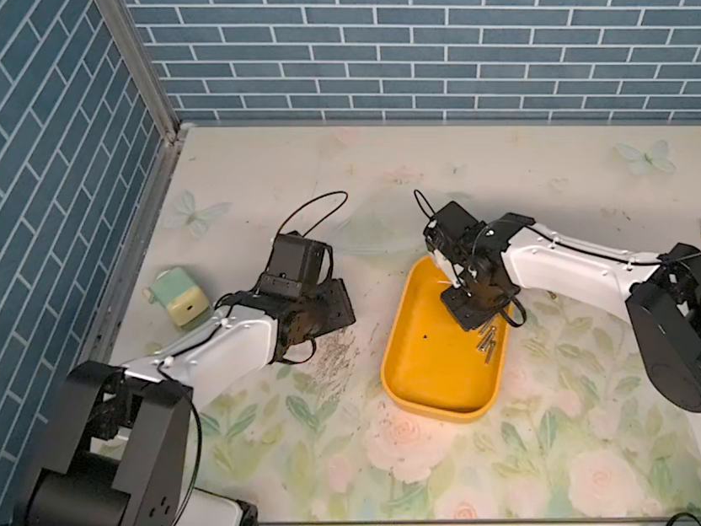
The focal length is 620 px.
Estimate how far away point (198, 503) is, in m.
0.57
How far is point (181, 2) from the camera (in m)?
1.06
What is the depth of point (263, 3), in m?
1.06
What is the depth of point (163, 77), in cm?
118.4
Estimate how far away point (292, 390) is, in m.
0.90
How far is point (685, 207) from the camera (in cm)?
111.5
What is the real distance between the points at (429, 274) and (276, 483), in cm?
34.6
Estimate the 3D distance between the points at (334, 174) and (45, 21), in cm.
50.6
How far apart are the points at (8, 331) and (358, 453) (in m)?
0.49
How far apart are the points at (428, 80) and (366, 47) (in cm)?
13.6
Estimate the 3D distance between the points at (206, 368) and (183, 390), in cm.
4.8
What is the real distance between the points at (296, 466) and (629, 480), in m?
0.44
